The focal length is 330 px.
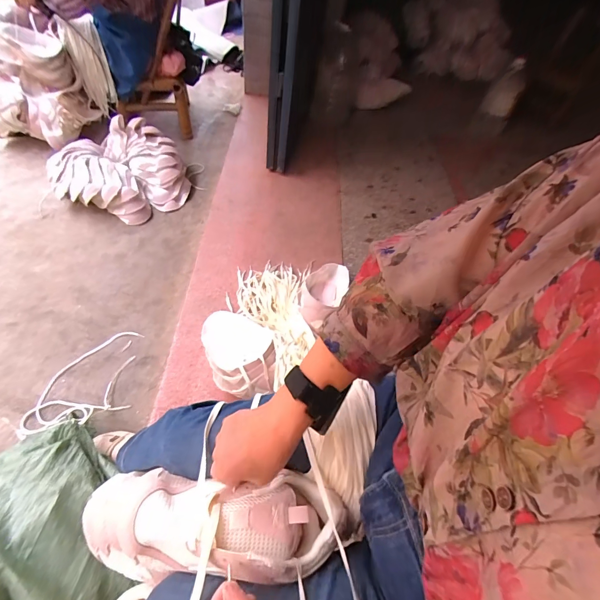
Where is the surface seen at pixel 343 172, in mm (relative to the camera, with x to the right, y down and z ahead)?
(192, -564, 1469)

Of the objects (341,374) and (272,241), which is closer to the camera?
(341,374)

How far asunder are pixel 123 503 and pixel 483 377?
400 millimetres

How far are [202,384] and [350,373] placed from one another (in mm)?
673

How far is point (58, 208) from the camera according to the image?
4.073ft

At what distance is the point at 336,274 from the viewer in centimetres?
110.8

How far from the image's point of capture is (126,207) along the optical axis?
121.3 centimetres

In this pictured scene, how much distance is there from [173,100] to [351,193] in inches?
34.84

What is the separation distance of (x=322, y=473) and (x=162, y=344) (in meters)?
0.70

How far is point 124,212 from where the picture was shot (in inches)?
48.04

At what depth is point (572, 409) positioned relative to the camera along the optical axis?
159 mm

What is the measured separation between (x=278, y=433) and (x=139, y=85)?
5.322ft

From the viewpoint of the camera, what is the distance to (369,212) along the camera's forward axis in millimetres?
1429

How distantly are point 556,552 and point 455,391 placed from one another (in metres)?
0.09

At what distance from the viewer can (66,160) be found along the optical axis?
1215mm

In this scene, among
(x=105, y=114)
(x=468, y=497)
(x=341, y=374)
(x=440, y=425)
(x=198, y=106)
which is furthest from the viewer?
(x=198, y=106)

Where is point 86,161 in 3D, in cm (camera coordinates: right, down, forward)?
(-77.2, -50.0, 120.7)

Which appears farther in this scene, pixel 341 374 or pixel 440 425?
pixel 341 374

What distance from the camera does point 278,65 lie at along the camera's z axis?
3.651 feet

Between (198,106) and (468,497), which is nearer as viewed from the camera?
(468,497)

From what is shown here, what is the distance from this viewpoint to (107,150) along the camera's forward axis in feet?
4.24

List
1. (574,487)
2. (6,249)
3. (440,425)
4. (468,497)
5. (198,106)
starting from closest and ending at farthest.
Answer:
(574,487)
(468,497)
(440,425)
(6,249)
(198,106)

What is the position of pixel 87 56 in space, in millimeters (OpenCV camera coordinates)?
(-771, -883, 1208)
